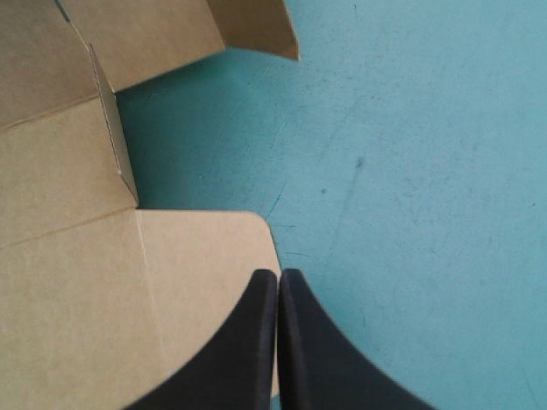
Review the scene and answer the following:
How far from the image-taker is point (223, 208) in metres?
0.35

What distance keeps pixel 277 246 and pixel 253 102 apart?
0.12m

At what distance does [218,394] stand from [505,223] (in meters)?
0.33

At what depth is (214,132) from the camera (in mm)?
367

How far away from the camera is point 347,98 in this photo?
36.4 centimetres

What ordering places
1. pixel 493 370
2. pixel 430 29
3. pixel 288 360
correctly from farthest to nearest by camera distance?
pixel 430 29 > pixel 493 370 > pixel 288 360

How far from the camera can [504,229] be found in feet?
1.09

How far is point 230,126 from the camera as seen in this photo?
36.7 cm

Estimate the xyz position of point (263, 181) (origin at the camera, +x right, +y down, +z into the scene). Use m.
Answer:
(-0.008, -0.019, 0.356)

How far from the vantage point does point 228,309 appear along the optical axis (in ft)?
1.09

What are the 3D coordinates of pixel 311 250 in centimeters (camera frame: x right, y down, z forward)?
(3.0, 3.6, 34.1)

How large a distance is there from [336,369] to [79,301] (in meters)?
0.30

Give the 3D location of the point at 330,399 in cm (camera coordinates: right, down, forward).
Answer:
(0.8, 2.8, 6.5)

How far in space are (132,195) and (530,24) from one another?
35.9 centimetres

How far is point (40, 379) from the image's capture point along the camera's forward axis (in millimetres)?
321

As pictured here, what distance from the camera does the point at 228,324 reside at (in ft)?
0.30

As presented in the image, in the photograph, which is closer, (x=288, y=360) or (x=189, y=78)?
(x=288, y=360)

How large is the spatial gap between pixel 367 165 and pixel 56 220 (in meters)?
0.25

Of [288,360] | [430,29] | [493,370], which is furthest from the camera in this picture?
[430,29]

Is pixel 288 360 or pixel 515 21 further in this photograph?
pixel 515 21

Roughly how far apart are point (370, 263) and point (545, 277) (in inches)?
4.93

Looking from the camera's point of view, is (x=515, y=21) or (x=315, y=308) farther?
(x=515, y=21)

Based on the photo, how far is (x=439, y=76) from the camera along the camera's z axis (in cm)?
36.0
